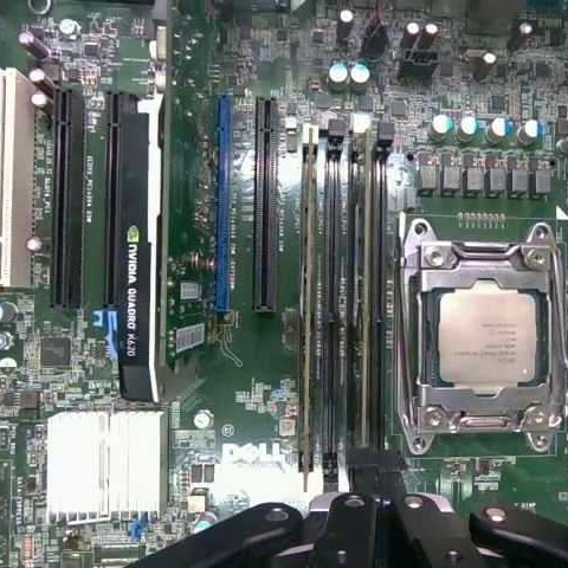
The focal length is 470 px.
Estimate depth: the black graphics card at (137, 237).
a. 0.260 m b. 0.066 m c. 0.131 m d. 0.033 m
c
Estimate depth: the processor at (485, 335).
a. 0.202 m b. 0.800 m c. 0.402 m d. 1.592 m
a
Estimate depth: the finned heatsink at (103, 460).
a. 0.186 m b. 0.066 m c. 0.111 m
a
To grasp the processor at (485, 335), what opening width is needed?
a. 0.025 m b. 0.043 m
b
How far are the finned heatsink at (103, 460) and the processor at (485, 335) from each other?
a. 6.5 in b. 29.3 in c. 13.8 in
a
